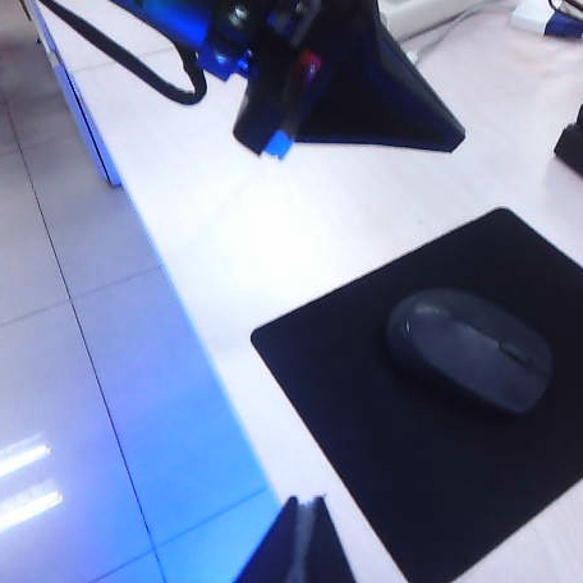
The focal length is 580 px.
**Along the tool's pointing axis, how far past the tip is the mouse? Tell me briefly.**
19.6 centimeters in the pointing direction.

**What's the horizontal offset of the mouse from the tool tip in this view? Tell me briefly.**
About 6.7 centimeters right, I think.

